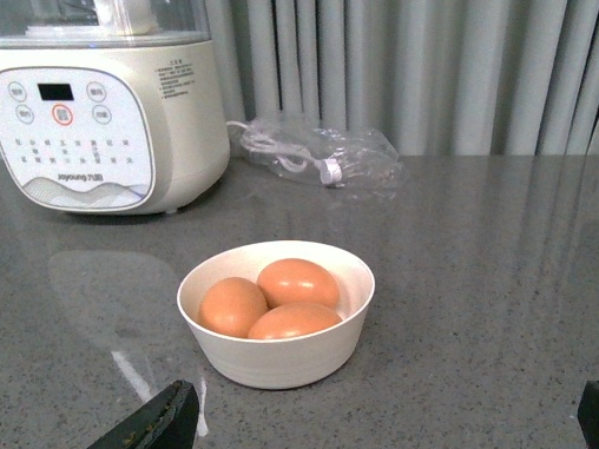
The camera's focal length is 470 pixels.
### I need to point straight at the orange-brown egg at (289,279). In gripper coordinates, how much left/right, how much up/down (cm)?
4.2 centimetres left, 7.7 centimetres down

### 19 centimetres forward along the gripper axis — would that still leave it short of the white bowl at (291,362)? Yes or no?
no

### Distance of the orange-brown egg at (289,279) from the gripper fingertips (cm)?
roughly 20.8 centimetres

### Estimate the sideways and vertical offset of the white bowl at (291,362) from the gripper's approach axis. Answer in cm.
3.5 centimetres left, 8.8 centimetres down

